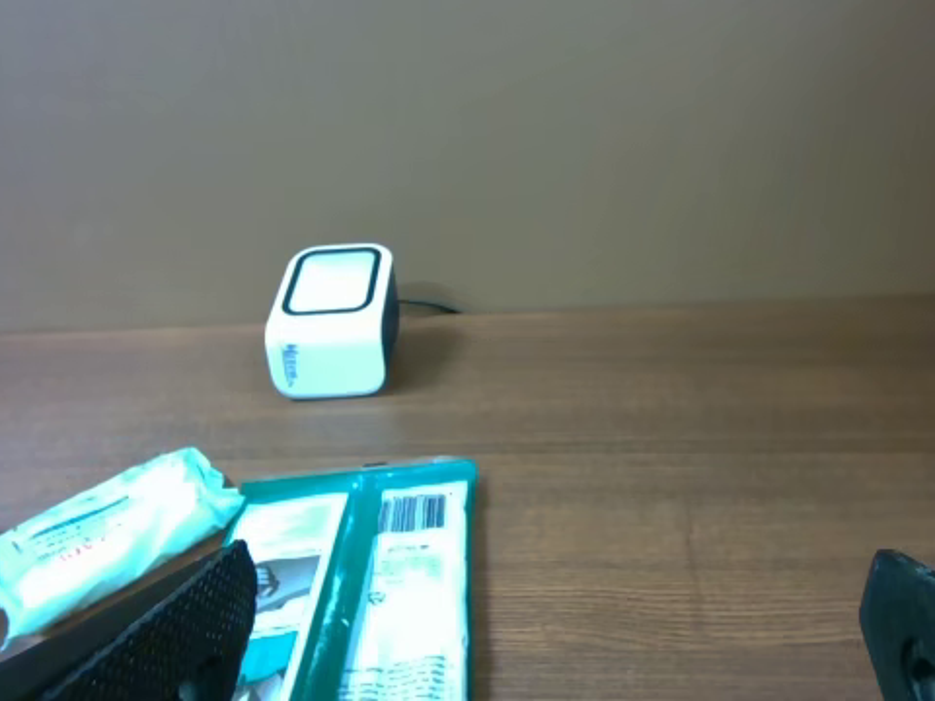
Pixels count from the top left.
- To line the pale pouch up horizontally with the green packet located at column 355, row 534 in the image, which way should it not slide, left or right?
1: right 2: left
- 2
- To start with the rightmost of the two items in the image, which should the arm pick up, the pale pouch or the green packet located at column 355, row 534?
1: the green packet 2: the pale pouch
- 1
